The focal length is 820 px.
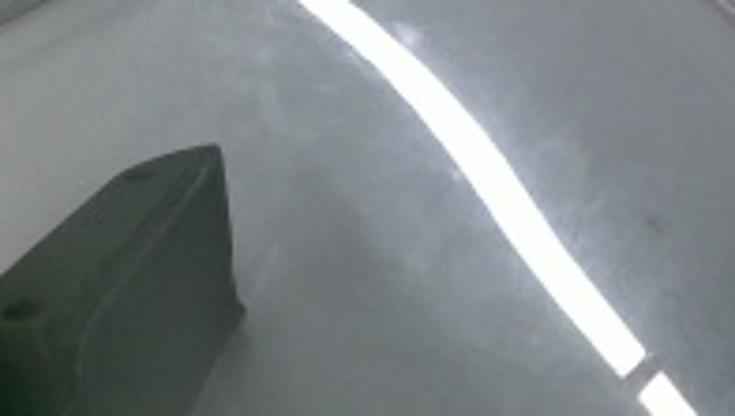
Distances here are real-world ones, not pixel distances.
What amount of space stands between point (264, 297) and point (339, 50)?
39mm

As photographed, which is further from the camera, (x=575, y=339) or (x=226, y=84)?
(x=226, y=84)

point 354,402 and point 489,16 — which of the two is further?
point 489,16

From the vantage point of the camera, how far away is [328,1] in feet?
0.418

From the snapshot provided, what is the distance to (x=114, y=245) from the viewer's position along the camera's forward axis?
7.1 centimetres

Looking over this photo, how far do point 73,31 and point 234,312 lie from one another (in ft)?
0.173

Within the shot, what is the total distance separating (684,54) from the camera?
118 millimetres

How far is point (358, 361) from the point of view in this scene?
104 mm

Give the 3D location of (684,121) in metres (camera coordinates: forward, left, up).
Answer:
(0.113, -0.046, 0.012)

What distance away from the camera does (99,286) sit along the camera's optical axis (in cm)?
6.5

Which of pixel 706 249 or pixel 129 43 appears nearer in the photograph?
pixel 706 249

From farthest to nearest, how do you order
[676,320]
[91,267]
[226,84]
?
[226,84] > [676,320] > [91,267]

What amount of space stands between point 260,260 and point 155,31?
4.2cm

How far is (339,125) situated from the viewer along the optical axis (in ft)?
0.387

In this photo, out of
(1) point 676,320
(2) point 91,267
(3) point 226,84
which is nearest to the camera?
(2) point 91,267

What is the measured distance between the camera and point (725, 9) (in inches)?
4.73

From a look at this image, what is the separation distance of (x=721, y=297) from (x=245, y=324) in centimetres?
6.1

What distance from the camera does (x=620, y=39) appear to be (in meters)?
0.120

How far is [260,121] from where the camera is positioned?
11.9cm

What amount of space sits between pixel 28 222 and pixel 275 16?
45 mm

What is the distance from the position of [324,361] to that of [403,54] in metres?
0.047

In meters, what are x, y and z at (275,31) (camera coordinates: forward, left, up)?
(0.126, 0.014, 0.027)

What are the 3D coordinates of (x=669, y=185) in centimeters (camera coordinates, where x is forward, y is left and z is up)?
(10.9, -4.2, 0.3)
